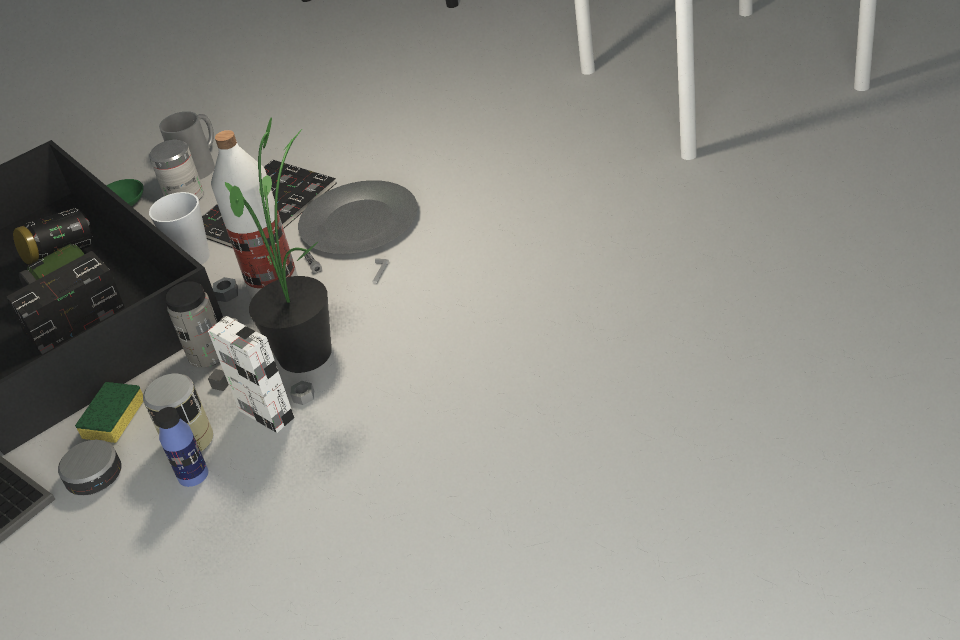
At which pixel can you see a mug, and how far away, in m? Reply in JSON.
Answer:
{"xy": [193, 138], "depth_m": 2.290}

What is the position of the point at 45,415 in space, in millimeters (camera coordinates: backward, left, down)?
(-1847, 670, 147)

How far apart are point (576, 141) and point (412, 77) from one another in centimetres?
45.7

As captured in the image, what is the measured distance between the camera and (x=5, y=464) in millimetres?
1794

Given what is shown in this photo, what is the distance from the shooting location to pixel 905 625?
4.583 ft

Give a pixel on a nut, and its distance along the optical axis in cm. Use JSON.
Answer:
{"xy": [225, 289], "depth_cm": 203.1}

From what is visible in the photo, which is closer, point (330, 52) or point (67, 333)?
point (67, 333)

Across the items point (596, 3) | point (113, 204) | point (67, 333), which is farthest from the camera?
point (596, 3)

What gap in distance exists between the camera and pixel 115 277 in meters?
2.132

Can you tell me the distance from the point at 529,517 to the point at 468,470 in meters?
0.125

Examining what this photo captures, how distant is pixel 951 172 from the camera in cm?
202.6

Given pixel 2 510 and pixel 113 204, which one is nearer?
pixel 2 510

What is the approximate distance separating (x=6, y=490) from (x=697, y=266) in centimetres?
111.1

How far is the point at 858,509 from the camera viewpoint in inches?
60.25

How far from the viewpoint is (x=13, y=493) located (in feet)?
5.713

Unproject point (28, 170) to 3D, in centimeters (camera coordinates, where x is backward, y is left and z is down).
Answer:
(-228.7, 86.2, -28.5)

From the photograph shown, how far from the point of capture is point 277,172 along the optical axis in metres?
2.302

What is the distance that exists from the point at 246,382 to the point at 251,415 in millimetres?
84

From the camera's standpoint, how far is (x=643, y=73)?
2408 mm
